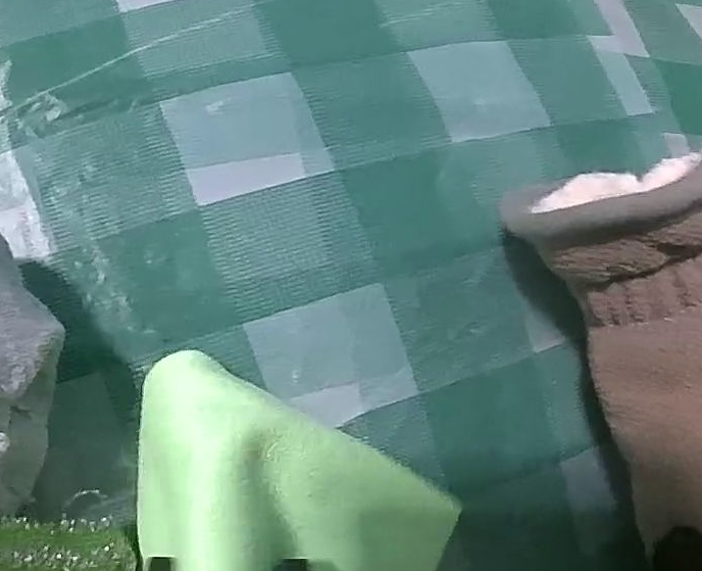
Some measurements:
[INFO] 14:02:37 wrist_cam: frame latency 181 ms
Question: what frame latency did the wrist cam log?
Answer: The wrist cam logged a frame latency of 181 ms.

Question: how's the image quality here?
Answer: A bit soft and grainy, with some glare.

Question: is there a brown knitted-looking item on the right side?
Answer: Yes, a brown item with a ribbed knit band is on the right.

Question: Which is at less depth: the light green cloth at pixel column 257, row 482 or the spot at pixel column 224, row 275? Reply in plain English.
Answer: The light green cloth at pixel column 257, row 482 and the spot at pixel column 224, row 275 differ in depth, and the closer of them is the light green cloth at pixel column 257, row 482.

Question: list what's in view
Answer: A light green cloth, a brown knitted item with something pale at its opening, a greyish crumpled item, a bit of darker green textured material and a green and white checked covering.

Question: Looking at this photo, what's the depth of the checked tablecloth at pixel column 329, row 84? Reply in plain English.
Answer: Along the camera's viewing axis, the checked tablecloth at pixel column 329, row 84 is 16.2 cm out.

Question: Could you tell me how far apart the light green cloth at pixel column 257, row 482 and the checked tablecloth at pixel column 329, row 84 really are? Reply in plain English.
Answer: The direct distance between the light green cloth at pixel column 257, row 482 and the checked tablecloth at pixel column 329, row 84 works out to 10.5 cm.

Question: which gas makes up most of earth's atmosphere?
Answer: Nitrogen makes up most of it, at about 78 percent.

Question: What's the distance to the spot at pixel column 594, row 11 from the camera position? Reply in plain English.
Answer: From the viewpoint of this photo, the spot at pixel column 594, row 11 is 19.8 cm away.

